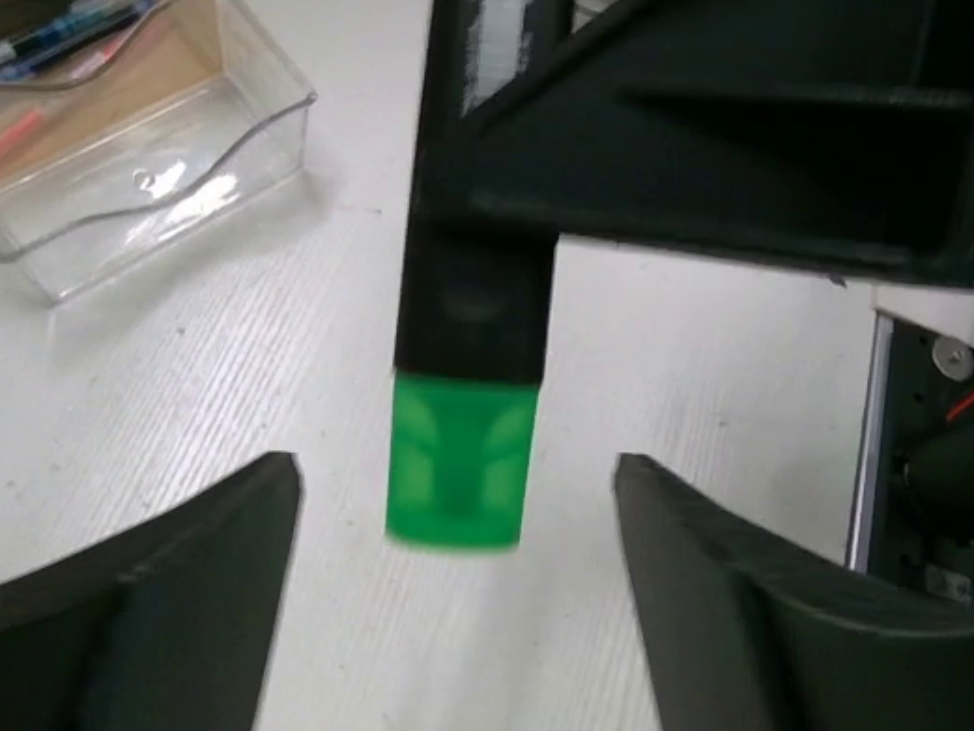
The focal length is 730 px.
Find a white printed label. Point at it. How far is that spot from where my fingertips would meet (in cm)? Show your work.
Where the fingertips would meet: at (455, 468), depth ≈ 14.9 cm
White printed label: at (498, 45), depth ≈ 12.1 cm
Forward = object depth - fingertip depth = 12.1 - 14.9 = -2.8 cm
Right of the fingertips ≈ 0.8 cm
Down from the fingertips ≈ -7.3 cm
Straight-line distance = √(forward² + right² + down²) = √((-2.8)² + 0.8² + (-7.3)²) = 7.9 cm
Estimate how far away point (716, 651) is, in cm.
8.9
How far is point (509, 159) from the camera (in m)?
0.116
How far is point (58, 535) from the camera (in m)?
0.325
